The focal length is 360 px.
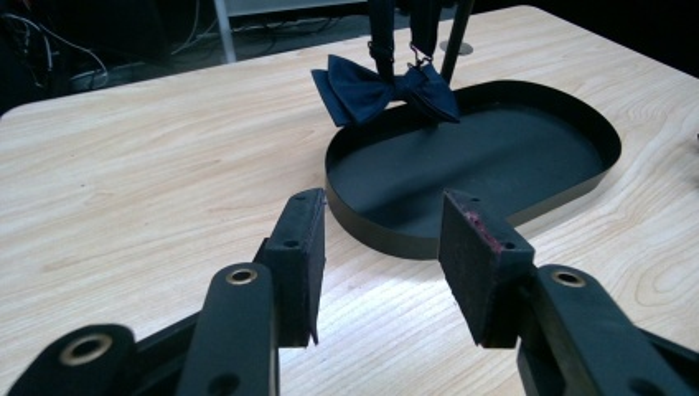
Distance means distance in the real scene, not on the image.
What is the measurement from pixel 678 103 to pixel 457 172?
1.122 ft

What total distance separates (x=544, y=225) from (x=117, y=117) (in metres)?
0.43

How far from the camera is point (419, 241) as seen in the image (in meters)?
0.26

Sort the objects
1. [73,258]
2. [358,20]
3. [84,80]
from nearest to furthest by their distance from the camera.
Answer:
[73,258] < [84,80] < [358,20]

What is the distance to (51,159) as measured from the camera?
1.072 ft

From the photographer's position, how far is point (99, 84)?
1.55 m

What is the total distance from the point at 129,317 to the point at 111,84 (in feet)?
5.56

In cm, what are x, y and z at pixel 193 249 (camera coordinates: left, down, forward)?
(11.8, 3.9, 27.0)

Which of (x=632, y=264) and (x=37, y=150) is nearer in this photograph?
(x=632, y=264)

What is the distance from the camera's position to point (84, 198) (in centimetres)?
29.7

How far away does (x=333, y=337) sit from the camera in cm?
23.2

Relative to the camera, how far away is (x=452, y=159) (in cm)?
34.9

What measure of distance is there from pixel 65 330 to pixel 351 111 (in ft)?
0.75

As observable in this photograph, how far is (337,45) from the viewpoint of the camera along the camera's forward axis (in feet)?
1.67

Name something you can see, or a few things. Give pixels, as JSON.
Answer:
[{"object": "bow tie", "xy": [363, 89]}]

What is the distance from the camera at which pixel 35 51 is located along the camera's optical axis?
1365mm

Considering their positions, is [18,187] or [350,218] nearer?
[350,218]

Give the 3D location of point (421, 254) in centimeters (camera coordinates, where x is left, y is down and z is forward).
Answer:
(-5.3, 4.2, 26.7)
